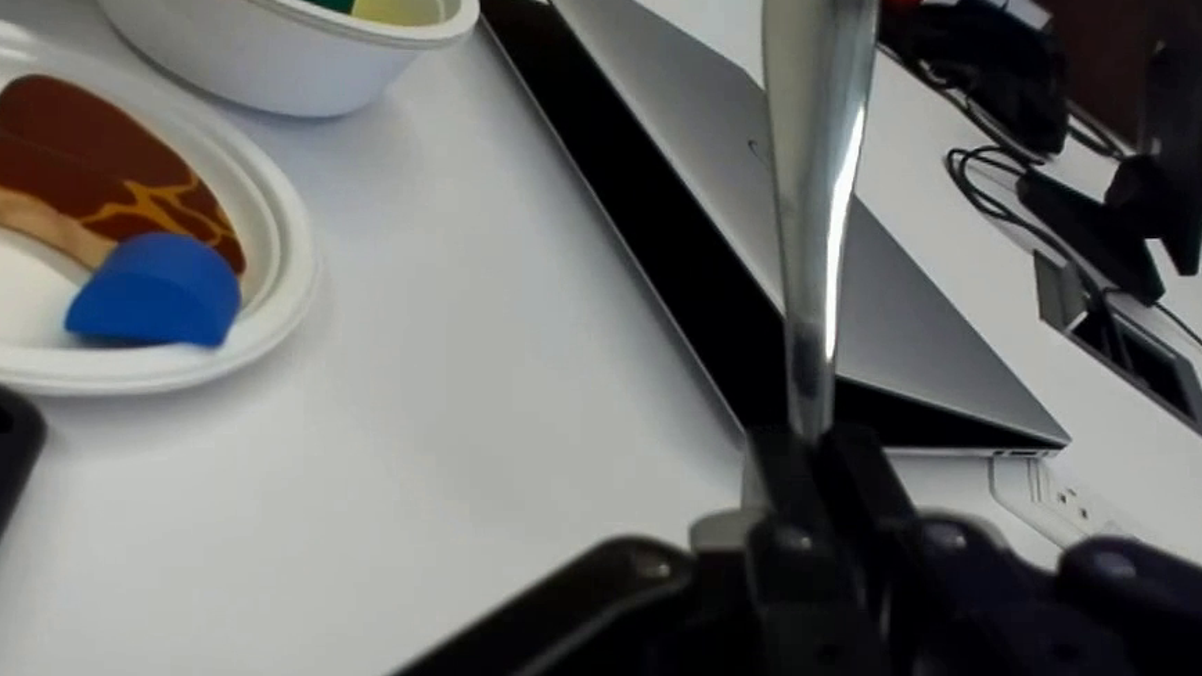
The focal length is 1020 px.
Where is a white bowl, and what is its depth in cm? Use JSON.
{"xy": [297, 57], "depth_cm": 34.8}
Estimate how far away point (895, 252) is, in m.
0.581
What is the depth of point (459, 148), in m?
0.444
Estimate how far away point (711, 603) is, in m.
0.123
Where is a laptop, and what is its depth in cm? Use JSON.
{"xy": [652, 105], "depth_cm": 47.0}
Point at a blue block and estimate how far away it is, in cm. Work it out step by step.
Location: (161, 297)
Opposite edges: (88, 281), (240, 295)
Apparent size = √((240 − 88)² + (295 − 281)²) = 153 px
Physical size ≈ 3.6 cm
Depth = focal length × physical size ÷ apparent size = 1020 × 3.6 ÷ 153 = 24.0 cm
